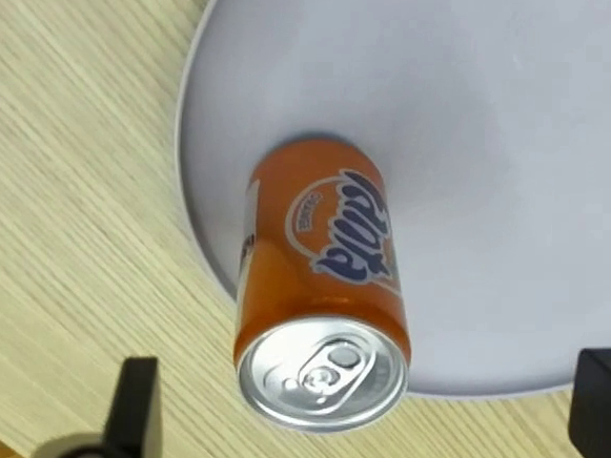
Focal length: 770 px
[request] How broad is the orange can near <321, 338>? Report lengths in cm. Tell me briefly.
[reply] In reality, the orange can near <321, 338> is 5.1 centimeters wide.
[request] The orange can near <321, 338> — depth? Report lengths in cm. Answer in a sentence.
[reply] The scene depth at the orange can near <321, 338> is 23.3 centimeters.
